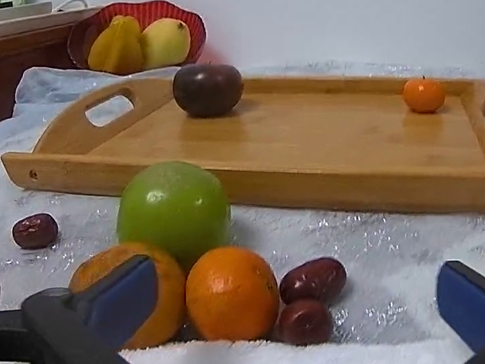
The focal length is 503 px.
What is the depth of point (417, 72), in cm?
70.3
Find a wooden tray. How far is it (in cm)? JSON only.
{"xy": [320, 185], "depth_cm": 28.0}
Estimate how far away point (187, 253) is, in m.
0.23
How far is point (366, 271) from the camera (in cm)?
23.8
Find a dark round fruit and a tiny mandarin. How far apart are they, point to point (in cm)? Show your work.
Dark round fruit: pixel (207, 89), depth: about 43.6 cm
Tiny mandarin: pixel (424, 94), depth: about 42.8 cm
Offset in the image plane: about 19.0 cm
Depth offset = 43.6 - 42.8 = 0.8 cm
Straight-line distance = sqrt(offset in the image plane^2 + depth offset^2) = sqrt(19.0^2 + 0.8^2) = 19.0 cm
